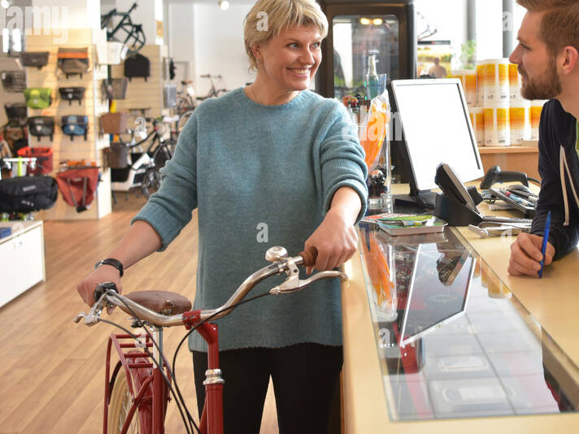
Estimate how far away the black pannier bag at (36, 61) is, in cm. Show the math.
Endpoints: (20, 59), (48, 59)
Physical size ≈ 35.1 cm
Apparent size = 48 - 20 = 28 px
Focal length ≈ 740 px
Depth = focal length * physical size / apparent size = 740 * 35.1 / 28 = 927.6 cm
